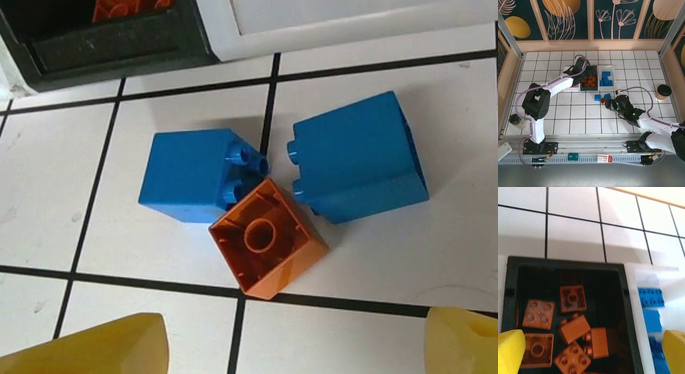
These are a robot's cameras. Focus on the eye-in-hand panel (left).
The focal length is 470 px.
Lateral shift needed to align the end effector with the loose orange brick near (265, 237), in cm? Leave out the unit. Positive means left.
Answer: +0.9
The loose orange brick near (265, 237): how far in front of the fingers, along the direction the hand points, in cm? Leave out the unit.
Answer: 7.8
